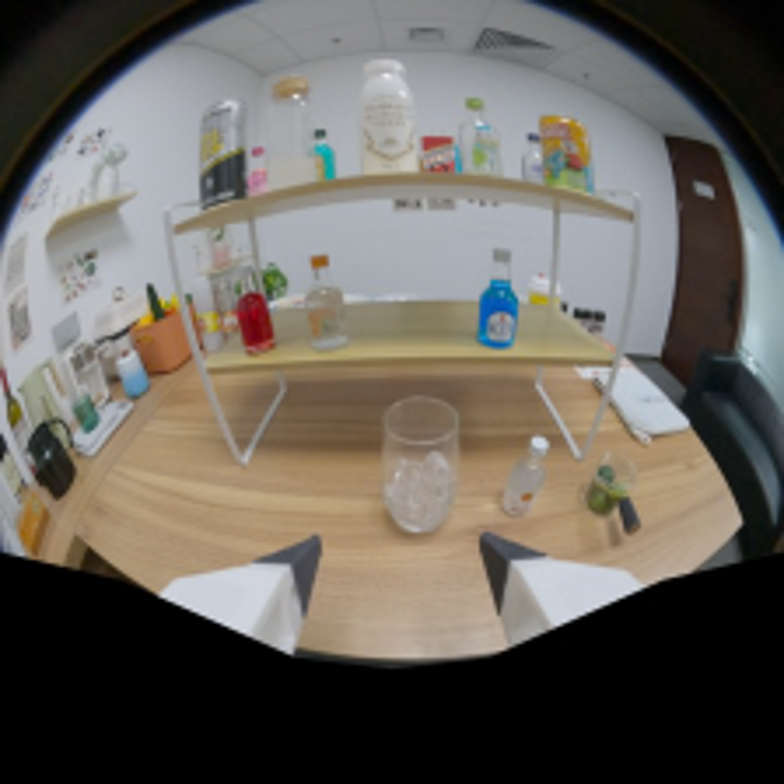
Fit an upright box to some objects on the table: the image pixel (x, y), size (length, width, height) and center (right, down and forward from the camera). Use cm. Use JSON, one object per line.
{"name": "small clear bottle", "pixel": [526, 481], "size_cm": [3.2, 2.2, 10.0], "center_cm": [13.6, 9.5, 28.1]}
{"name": "glass cup with ice", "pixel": [421, 435], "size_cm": [6.6, 6.3, 13.5], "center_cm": [2.7, 8.1, 27.9]}

